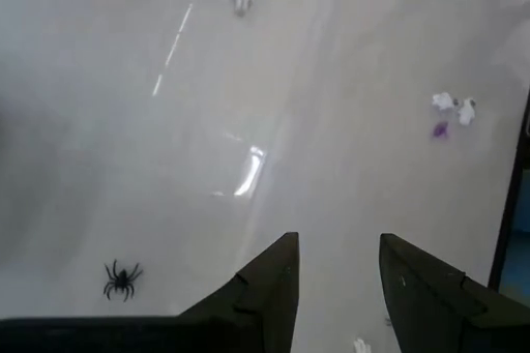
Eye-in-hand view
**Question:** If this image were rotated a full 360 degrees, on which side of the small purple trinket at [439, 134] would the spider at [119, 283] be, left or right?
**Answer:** Left

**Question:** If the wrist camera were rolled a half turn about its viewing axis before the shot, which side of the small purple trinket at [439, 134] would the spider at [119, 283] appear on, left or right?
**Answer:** Right

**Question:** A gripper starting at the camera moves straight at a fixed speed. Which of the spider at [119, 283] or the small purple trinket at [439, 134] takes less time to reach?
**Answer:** The spider

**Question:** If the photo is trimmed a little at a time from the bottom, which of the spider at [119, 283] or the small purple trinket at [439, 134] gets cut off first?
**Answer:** The spider

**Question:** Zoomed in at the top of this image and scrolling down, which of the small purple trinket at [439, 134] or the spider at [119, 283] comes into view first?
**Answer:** The small purple trinket

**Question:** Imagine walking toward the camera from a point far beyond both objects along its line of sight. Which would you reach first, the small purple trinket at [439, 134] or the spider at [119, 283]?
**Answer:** The small purple trinket

